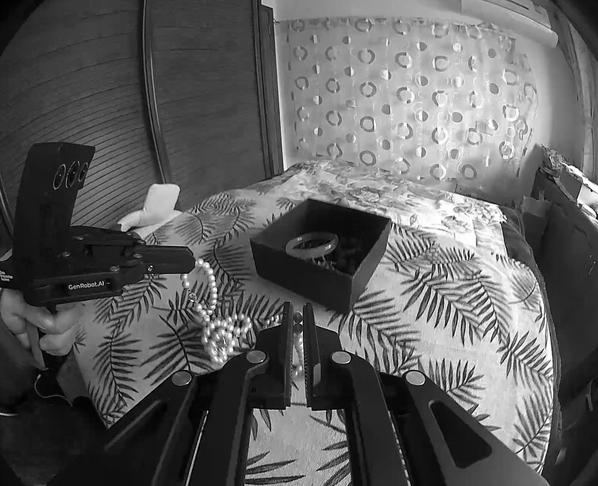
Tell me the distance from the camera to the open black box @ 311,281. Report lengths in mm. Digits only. 239
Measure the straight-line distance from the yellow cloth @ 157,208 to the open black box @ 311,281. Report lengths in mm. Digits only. 605
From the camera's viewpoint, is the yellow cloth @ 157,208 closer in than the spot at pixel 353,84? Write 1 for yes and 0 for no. 1
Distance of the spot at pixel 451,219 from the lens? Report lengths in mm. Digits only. 949
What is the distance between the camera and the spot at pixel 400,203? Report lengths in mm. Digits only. 1087
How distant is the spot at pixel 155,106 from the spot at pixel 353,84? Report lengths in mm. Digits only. 1668
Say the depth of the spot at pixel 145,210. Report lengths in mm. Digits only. 594
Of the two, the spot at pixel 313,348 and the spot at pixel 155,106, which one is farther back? spot at pixel 155,106
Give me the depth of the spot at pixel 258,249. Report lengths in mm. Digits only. 264
